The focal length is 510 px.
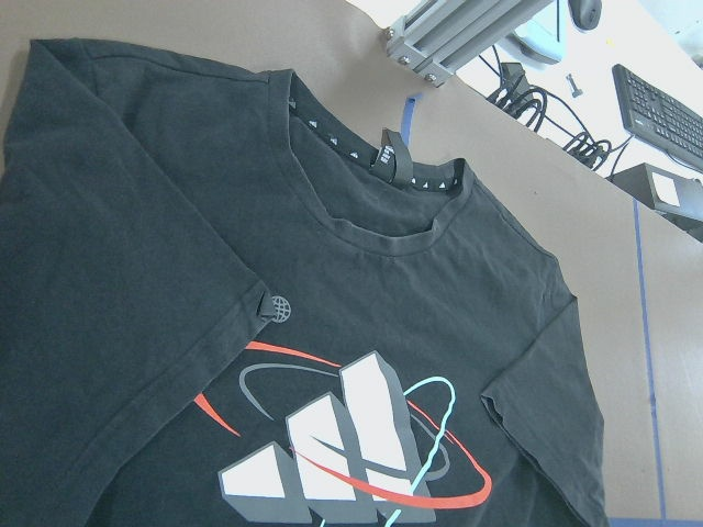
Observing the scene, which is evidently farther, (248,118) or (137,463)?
(248,118)

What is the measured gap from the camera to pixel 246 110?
357mm

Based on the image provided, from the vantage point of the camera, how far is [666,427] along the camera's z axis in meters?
0.60

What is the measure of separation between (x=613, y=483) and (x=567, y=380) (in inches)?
5.00

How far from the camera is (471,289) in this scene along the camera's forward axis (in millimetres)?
451

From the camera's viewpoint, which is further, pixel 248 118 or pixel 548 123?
pixel 548 123

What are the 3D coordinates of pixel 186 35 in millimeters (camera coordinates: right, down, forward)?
(-113, -157, 347)

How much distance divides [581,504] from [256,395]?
30.2cm

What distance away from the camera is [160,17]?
0.34m

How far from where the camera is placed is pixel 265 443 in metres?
0.31

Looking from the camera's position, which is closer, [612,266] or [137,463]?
[137,463]

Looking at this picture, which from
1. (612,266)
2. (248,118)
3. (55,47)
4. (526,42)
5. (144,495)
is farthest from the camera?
(526,42)

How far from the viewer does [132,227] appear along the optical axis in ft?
0.97

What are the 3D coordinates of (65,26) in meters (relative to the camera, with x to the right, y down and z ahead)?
(-0.170, -0.142, 0.301)

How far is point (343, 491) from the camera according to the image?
0.33 meters

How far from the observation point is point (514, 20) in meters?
0.41

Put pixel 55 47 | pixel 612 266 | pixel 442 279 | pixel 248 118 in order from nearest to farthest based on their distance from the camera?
pixel 55 47 → pixel 248 118 → pixel 442 279 → pixel 612 266

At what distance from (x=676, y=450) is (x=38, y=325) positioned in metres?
0.67

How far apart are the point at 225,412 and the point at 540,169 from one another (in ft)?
1.44

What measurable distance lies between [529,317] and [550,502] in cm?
16.2

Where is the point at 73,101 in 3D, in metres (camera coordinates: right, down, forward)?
(-0.159, -0.094, 0.290)

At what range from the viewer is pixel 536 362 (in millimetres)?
470

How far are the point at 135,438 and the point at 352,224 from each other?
20.2cm
